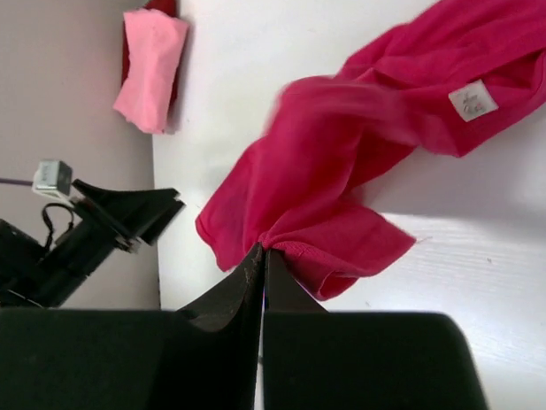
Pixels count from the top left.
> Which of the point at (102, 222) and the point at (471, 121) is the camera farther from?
The point at (102, 222).
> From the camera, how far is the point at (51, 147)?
About 717mm.
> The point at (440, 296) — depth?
About 359mm.
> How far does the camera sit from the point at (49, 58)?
About 714mm.
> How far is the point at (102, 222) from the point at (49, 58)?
About 500mm.
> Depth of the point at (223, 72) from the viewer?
About 599mm.
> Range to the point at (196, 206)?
About 682mm.
